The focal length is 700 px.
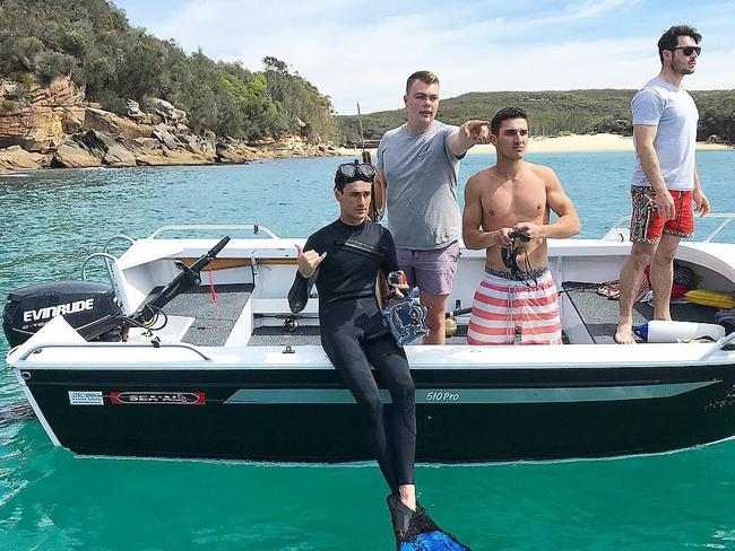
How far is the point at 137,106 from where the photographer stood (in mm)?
54406

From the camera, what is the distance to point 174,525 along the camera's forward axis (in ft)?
13.1

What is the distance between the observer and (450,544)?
3336mm

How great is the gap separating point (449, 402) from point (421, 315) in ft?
2.05

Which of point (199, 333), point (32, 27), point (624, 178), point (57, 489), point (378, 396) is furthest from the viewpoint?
point (32, 27)

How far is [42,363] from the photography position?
387 cm

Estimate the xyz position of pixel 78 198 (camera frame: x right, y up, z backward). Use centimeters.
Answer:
(-1059, 284, -2552)

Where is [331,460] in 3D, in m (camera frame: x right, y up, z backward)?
(-0.22, -1.12, -4.21)

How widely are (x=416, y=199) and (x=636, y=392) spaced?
1650mm

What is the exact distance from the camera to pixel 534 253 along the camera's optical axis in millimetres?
4023

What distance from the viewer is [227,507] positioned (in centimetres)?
414

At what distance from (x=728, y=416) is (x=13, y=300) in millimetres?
4500

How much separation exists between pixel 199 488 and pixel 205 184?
33.3 m

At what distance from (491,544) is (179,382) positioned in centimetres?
194

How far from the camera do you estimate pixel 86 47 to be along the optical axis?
50719 mm

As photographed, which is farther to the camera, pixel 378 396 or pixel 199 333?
pixel 199 333

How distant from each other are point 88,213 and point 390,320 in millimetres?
19308

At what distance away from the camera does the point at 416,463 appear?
4215 mm

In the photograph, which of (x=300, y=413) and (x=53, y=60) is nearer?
(x=300, y=413)

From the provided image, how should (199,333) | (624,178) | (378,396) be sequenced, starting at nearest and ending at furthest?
(378,396) → (199,333) → (624,178)

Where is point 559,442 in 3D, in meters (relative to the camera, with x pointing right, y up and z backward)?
(1.13, -0.98, -4.10)

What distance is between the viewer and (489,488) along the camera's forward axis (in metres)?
4.21

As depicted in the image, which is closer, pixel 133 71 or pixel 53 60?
pixel 53 60
